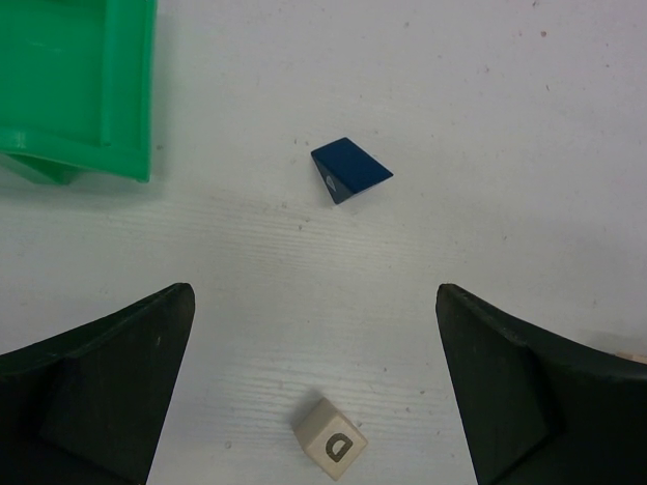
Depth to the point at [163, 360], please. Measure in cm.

12.5 cm

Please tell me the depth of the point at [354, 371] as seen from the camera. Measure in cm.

27.4 cm

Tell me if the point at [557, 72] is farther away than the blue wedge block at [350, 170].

yes

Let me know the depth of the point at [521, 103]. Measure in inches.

13.0 in

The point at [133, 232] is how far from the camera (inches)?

9.7 in

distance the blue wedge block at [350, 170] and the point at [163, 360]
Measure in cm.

16.9 cm

